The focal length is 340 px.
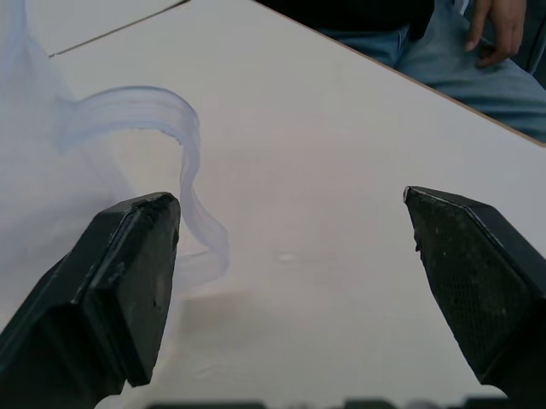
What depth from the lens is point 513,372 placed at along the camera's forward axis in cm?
6.0

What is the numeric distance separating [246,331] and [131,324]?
0.073 meters

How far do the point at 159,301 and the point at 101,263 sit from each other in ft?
0.063

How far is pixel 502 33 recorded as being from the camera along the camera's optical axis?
557 mm

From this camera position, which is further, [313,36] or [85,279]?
[313,36]

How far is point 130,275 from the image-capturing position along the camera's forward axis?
62 mm

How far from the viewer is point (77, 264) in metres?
0.060

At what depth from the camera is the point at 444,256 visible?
79 millimetres

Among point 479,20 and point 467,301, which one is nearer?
point 467,301

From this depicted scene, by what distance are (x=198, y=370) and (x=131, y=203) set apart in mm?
72

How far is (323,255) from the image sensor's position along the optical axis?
0.145 metres

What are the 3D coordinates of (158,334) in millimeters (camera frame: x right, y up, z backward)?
(-25, -29, -73)

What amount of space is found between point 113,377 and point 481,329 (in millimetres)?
73

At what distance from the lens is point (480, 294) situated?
2.62 inches

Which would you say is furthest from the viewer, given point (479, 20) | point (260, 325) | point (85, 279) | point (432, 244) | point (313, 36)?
point (479, 20)

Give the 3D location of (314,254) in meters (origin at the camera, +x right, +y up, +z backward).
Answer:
(0.018, -0.023, -0.146)

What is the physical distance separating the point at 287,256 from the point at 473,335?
8.6cm

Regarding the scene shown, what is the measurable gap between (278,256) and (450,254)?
82 mm

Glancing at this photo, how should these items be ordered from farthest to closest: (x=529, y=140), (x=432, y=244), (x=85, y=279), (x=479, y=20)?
(x=479, y=20) → (x=529, y=140) → (x=432, y=244) → (x=85, y=279)

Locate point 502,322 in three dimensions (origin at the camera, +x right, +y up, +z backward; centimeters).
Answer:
(4.2, -2.2, -6.1)

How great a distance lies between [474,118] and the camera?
0.211 m

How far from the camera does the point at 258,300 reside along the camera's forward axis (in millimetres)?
136

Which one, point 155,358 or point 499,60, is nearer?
point 155,358
